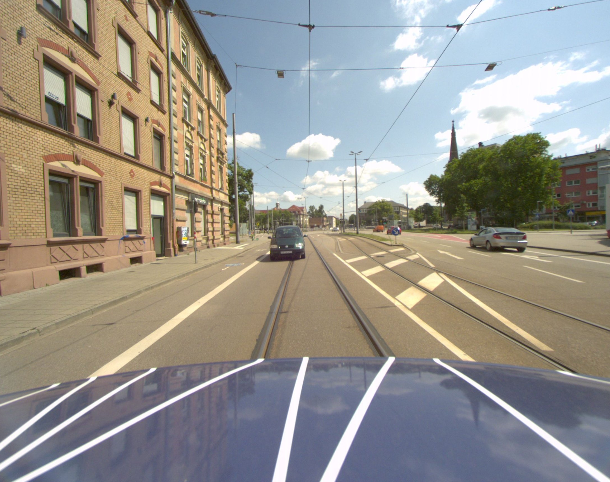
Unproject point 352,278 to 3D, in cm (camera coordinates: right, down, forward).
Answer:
(151, 117, 801)

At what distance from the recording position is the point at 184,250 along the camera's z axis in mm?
15581

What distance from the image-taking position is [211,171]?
66.1 ft

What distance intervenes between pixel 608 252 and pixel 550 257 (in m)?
3.29

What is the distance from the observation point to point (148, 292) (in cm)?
710

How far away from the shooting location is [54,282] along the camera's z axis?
7427 millimetres

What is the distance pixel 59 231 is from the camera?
7.99 m

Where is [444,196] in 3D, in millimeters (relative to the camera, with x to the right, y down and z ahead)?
(36023, -11481, 65040)

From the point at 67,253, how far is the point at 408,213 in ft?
238

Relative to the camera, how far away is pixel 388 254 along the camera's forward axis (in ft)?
45.9

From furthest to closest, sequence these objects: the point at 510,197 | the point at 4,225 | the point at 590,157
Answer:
1. the point at 590,157
2. the point at 510,197
3. the point at 4,225

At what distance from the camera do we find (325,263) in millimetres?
11681

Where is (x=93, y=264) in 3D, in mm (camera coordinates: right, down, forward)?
(-7285, 792, 8840)

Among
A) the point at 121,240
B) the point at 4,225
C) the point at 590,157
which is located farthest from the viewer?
the point at 590,157

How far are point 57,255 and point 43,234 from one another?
0.73 m

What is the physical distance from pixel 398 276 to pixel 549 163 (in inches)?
2281

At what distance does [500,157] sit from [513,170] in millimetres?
3596

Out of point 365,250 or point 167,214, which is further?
point 365,250

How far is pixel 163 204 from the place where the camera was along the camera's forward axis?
13.8 meters

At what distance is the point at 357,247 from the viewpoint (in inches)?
738

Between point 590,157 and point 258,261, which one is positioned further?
point 590,157

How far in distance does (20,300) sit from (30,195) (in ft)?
9.04

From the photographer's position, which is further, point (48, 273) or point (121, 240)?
point (121, 240)
